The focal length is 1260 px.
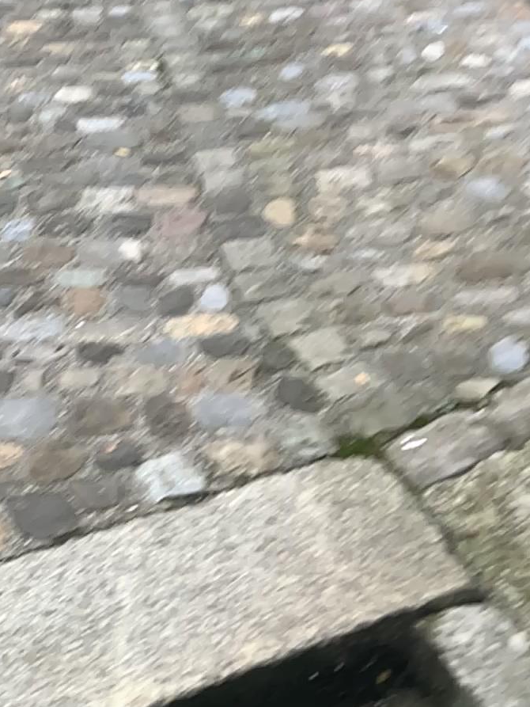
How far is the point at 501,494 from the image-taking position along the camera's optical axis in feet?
5.64

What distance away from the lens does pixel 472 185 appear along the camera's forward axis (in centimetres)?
239

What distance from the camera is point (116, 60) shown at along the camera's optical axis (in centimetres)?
306

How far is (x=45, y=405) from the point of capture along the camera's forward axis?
1909 mm

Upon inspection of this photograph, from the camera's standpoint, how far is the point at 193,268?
2.24 metres

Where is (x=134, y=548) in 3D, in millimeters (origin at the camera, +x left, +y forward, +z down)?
(166, 1630, 244)

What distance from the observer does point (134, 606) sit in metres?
1.53

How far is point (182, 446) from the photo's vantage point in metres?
1.83

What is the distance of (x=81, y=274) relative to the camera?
2.23 m

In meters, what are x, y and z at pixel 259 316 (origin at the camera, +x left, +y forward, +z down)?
(0.01, 2.11, -0.06)

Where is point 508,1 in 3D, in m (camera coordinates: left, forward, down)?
(-0.62, 3.17, -0.89)

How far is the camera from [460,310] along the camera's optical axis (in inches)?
81.4
